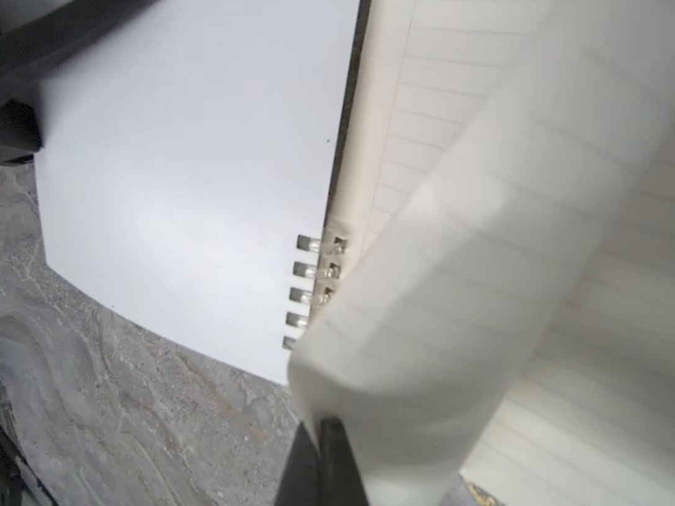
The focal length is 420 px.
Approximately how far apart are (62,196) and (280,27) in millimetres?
127

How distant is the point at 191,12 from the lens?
0.133 metres

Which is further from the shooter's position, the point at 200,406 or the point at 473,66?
the point at 200,406

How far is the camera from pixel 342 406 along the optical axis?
0.365 feet

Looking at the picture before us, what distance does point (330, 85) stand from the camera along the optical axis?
0.429 feet

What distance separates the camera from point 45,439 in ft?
1.089

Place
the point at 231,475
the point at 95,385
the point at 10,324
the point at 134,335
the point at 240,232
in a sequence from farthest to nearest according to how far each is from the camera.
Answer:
1. the point at 10,324
2. the point at 95,385
3. the point at 134,335
4. the point at 231,475
5. the point at 240,232

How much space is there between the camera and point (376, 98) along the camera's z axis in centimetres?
13.9

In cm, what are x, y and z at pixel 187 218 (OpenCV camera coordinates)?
(-5.9, -1.3, 16.2)

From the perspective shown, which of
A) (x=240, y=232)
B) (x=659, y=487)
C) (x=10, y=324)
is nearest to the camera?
(x=659, y=487)

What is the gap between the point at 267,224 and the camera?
15.3 cm

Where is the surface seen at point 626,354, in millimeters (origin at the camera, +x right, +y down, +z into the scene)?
(77, 25, 118)

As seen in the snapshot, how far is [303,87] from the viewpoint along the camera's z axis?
0.436 ft

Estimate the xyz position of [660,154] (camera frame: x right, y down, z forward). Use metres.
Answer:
(0.082, -0.024, 0.106)

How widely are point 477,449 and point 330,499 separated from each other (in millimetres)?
86

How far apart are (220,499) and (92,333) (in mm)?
137

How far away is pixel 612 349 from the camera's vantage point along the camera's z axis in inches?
4.69

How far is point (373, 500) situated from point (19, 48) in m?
0.161

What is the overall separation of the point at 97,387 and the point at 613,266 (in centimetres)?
29.7

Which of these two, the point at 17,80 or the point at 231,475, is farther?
the point at 231,475

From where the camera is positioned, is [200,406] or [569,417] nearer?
[569,417]

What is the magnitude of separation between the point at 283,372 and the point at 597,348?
10.8 cm

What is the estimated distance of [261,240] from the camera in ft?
0.511
